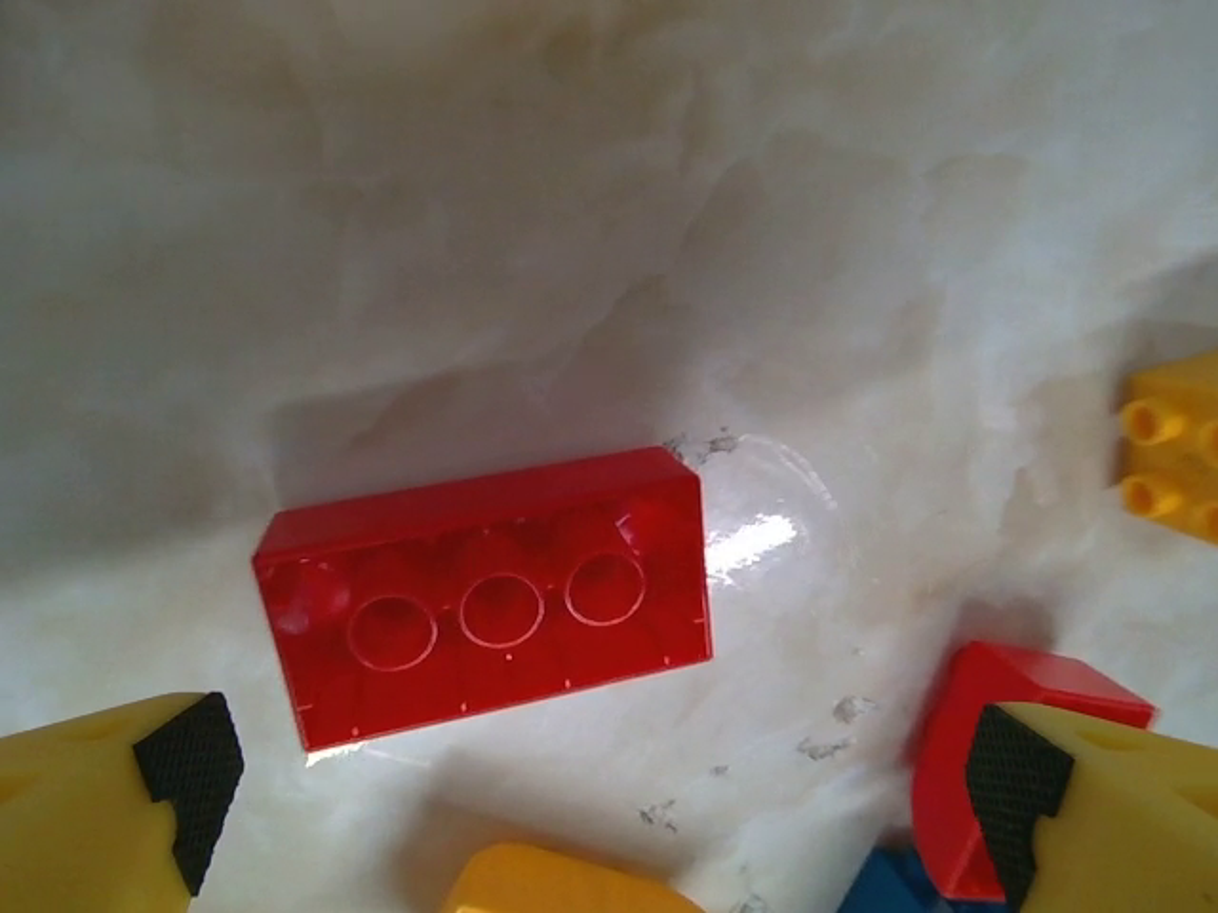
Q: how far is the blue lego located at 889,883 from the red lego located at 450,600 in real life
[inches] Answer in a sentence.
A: The red lego located at 450,600 and the blue lego located at 889,883 are 4.9 inches apart.
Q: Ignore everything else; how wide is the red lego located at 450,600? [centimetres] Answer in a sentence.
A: The physical width of the red lego located at 450,600 comes out to 3.6 centimetres.
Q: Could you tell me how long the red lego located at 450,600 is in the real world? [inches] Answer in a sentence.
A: Based on the photo, the length of the red lego located at 450,600 is estimated at 2.5 inches.
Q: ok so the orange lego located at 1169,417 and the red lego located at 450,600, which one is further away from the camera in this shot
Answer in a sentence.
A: Of the orange lego located at 1169,417 and the red lego located at 450,600, the one sitting further away is the orange lego.
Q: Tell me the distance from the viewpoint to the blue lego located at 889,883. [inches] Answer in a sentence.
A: The blue lego located at 889,883 is at a depth of 6.4 inches.
